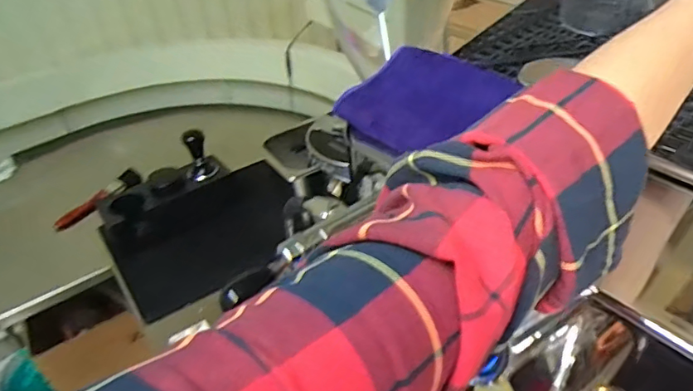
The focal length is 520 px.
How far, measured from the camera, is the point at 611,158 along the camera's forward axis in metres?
0.215

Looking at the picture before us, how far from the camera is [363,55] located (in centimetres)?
72.5

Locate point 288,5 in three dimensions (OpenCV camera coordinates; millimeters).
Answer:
(-184, -606, 1653)

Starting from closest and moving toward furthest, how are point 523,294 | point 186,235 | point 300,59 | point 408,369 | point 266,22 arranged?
1. point 408,369
2. point 523,294
3. point 186,235
4. point 300,59
5. point 266,22

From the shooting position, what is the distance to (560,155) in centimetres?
20.7

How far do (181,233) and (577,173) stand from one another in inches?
36.45

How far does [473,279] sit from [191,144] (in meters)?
0.898

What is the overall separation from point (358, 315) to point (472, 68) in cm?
34.2

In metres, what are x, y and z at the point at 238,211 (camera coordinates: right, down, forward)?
(-0.226, 0.033, 1.083)

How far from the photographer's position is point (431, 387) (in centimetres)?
19.0

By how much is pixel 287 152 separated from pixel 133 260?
1.194 feet

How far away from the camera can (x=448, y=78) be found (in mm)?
455

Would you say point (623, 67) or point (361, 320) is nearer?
point (361, 320)

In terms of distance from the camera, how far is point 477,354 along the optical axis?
0.192 meters

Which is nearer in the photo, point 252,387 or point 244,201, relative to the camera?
point 252,387

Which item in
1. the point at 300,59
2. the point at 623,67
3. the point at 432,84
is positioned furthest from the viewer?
the point at 300,59

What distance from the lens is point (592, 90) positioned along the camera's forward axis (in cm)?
22.4

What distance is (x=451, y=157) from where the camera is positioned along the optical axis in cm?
21.9

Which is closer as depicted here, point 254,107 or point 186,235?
point 186,235

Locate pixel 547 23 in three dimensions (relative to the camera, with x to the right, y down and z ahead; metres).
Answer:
(0.198, -0.169, 0.511)

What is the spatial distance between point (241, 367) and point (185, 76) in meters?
1.798

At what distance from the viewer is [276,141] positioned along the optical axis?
1.008m

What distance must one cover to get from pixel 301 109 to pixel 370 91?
962 millimetres
